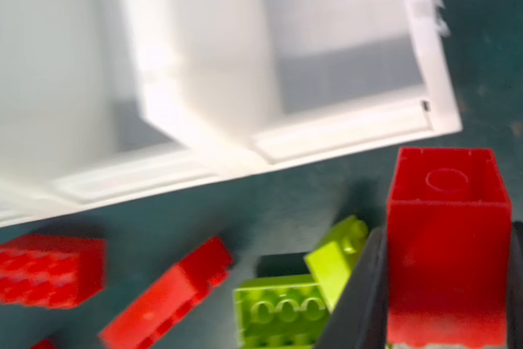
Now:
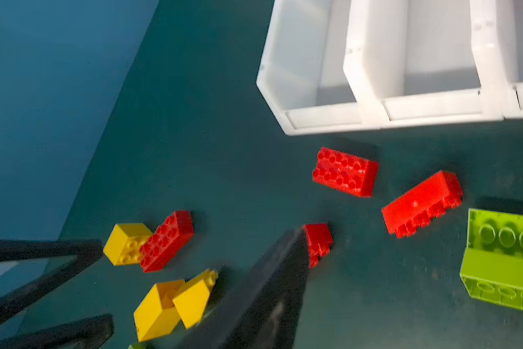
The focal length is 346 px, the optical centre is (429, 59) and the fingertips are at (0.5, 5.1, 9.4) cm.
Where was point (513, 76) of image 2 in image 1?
[260, 112]
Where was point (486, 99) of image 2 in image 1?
[211, 162]
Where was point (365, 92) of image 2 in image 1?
[1, 187]
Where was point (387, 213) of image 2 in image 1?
[110, 336]
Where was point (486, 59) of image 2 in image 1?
[179, 124]
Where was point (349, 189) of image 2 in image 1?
[52, 305]
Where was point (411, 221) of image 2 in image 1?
[151, 335]
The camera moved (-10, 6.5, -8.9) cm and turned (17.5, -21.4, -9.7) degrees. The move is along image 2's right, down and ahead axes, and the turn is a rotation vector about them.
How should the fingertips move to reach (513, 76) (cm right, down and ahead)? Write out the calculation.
Same point in image 1: (260, 112)
Lens distortion: small
Corrected for the turn = (260, 112) rotated by (-17.5, 21.4, 9.7) degrees = (379, 198)
Disparity in x = 379 - 513 = -134 px
Pixels from centre = 379 - 429 = -50 px
Depth = (focal length · move right - pixels from centre · move ahead) / disparity = (346 · (-10) - (-50) · (-8.9)) / (-134) = (-3460 - 445) / (-134) = -3905 / (-134) = 29.1 cm
Right of the camera = (x - centre x) · depth / focal length = (513 - 429) · 29.1 / 346 = 7.1 cm
Down from the camera = (y - centre y) · depth / focal length = (76 - 59) · 29.1 / 346 = 1.4 cm
Offset = (right, down, depth) - fingertips = (7.1, 1.4, 29.1) - (0.5, 5.1, 9.4) = (6.6, -3.7, 19.7) cm
Between the fingers? no
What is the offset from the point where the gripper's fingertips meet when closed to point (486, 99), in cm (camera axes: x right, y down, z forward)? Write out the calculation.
Same point in image 1: (211, 162)
Lens distortion: small
Corrected for the turn = (211, 162) rotated by (-17.5, 21.4, 9.7) degrees = (326, 236)
Disparity in x = 326 - 486 = -160 px
Pixels from centre = 326 - 429 = -103 px
Depth = (focal length · move right - pixels from centre · move ahead) / disparity = (346 · (-10) - (-103) · (-8.9)) / (-160) = (-3460 - 916.7) / (-160) = -4376.7 / (-160) = 27.4 cm
Right of the camera ≈ 4.5 cm
Down from the camera ≈ 3.0 cm
Offset = (right, down, depth) - fingertips = (4.5, 3.0, 27.4) - (0.5, 5.1, 9.4) = (4.0, -2.1, 18.0) cm
Between the fingers? no
